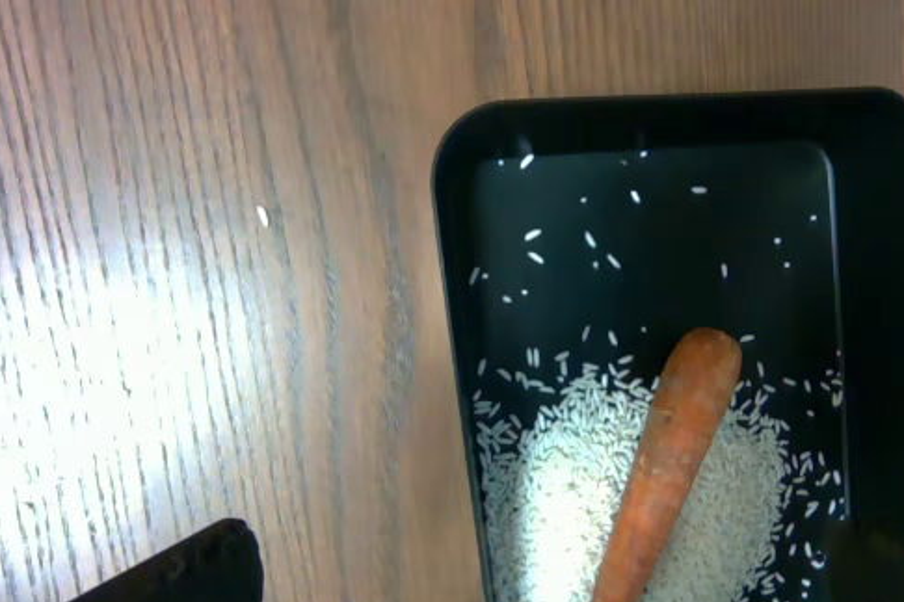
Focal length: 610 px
Suppose a robot drags the carrot a little to the left. Relative to the image, is that away from the centre or toward the centre?
(A) away from the centre
(B) toward the centre
B

Should the operator aim the camera further right or left to frame the black tray @ <808, 160> in the middle?
(A) left
(B) right
B

